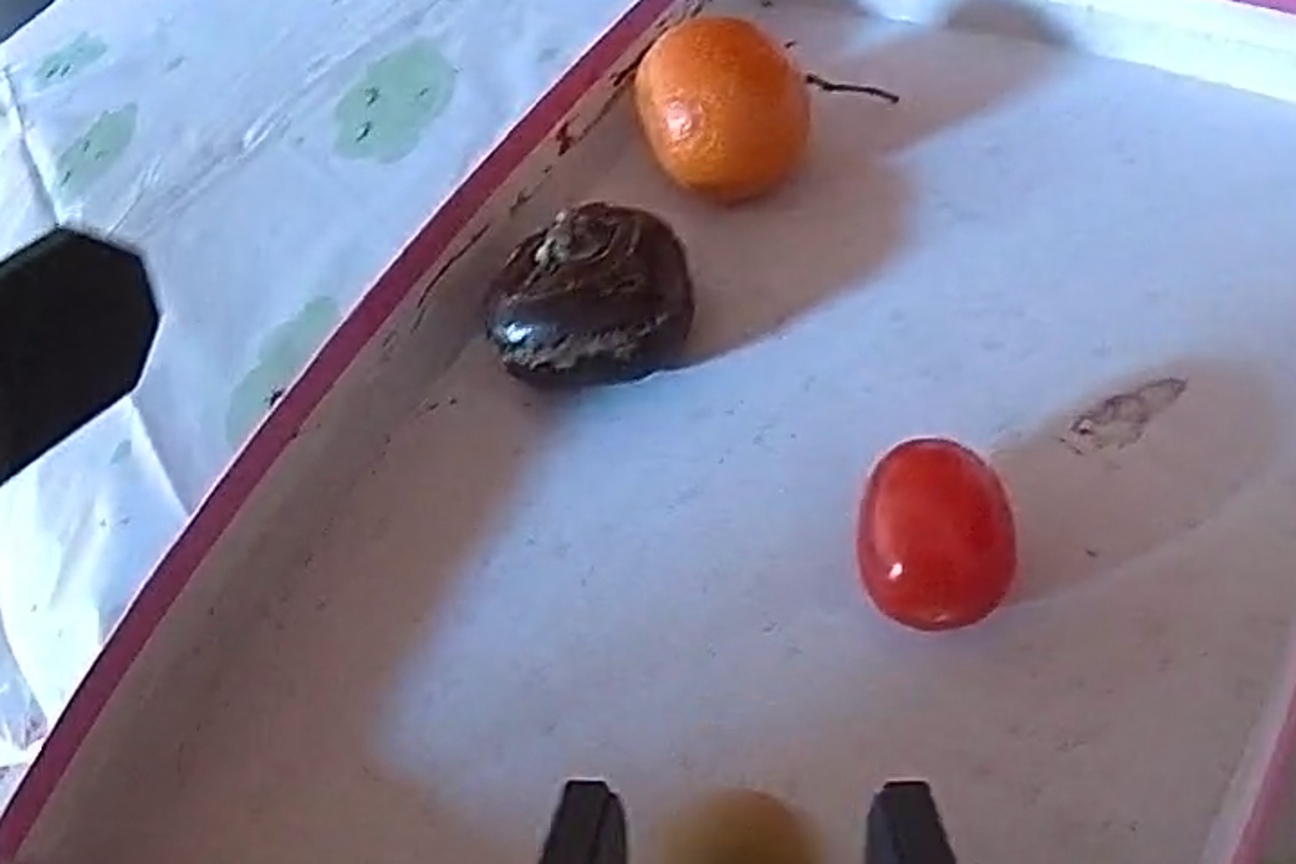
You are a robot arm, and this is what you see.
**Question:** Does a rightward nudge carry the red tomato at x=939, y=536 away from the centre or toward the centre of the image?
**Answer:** away from the centre

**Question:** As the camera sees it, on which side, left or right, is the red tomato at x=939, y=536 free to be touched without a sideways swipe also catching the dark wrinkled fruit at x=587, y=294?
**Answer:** right

